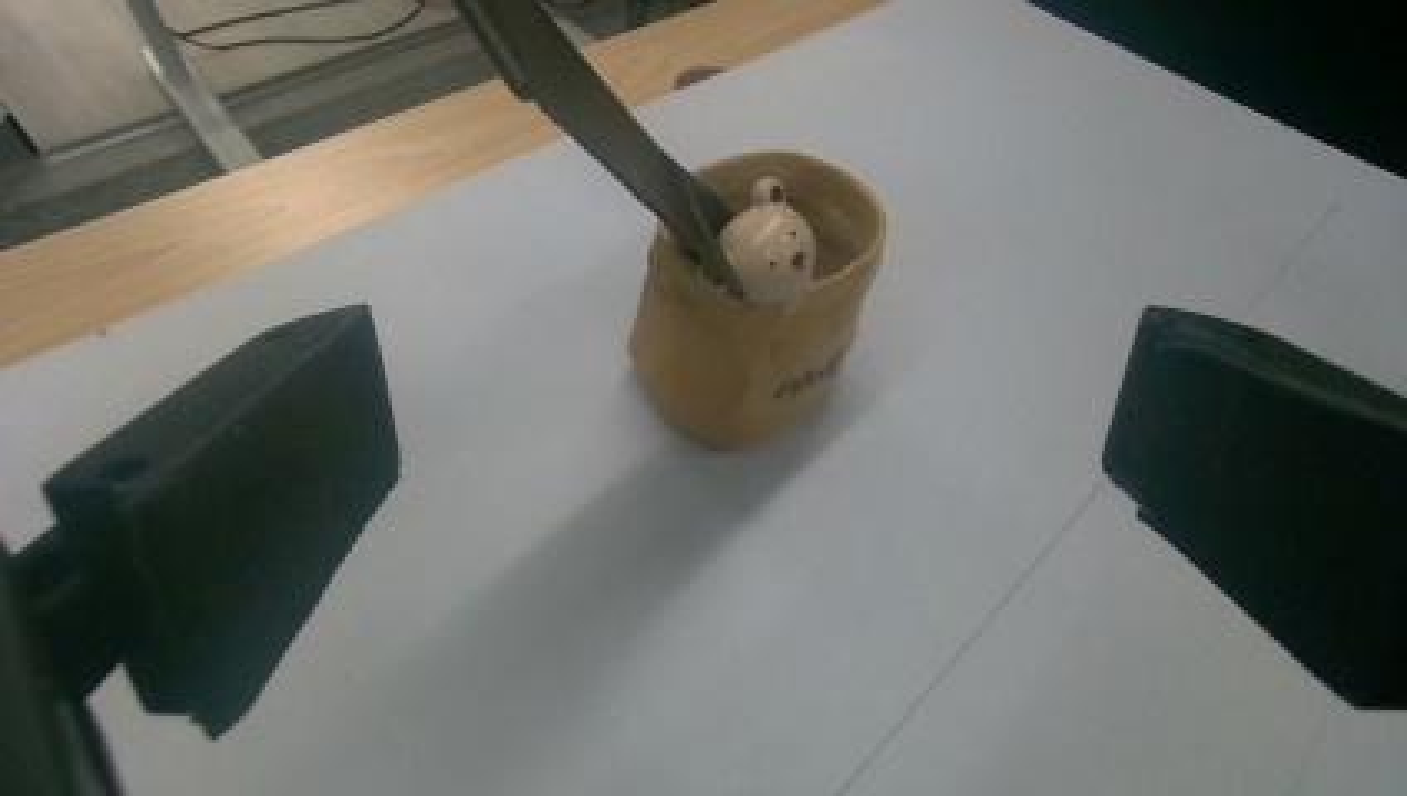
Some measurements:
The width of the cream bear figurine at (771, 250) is 2.3 centimeters.
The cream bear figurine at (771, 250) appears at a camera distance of 19.1 centimeters.
